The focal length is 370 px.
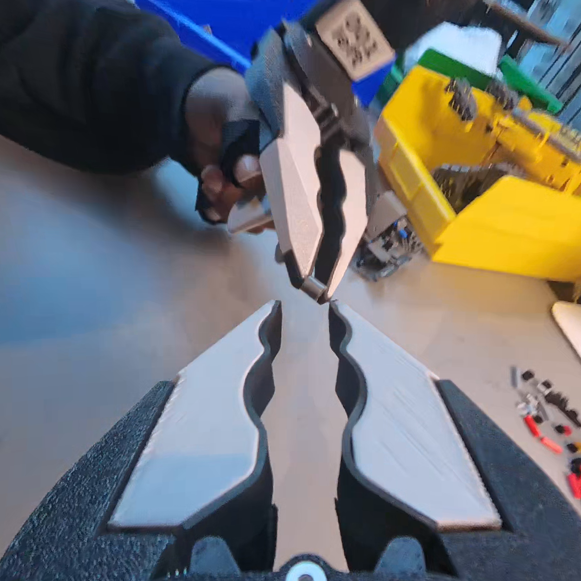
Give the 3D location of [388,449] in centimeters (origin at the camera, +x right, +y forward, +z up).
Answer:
(2.0, 7.1, -3.3)

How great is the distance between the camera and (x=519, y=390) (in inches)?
11.58

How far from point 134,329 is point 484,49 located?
741 millimetres

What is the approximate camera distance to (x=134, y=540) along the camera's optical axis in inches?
2.23

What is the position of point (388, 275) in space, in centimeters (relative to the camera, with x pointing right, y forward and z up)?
(8.2, 31.4, 0.9)

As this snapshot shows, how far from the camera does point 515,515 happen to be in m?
0.057

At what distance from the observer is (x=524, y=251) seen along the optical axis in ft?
1.289

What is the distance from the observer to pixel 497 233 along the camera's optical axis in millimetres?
364

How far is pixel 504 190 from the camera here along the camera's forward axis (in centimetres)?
31.7

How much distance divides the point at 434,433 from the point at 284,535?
0.134 m

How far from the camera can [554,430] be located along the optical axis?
0.275m

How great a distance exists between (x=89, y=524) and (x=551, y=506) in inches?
3.13

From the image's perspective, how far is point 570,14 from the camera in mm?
4644

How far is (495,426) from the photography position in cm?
7.6

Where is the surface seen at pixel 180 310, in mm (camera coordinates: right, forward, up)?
(-70, 244, -16)
